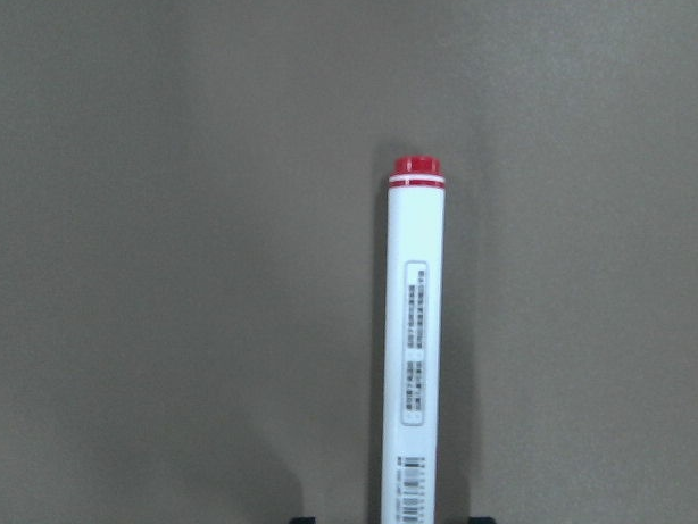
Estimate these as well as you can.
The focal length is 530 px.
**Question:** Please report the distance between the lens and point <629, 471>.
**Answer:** 155 mm

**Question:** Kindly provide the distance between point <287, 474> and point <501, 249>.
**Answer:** 93 mm

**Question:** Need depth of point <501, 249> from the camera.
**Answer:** 155 mm

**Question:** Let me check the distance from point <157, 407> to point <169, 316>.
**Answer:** 28 mm

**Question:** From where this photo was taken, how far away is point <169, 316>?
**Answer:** 159 mm

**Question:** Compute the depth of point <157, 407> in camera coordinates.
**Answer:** 159 mm

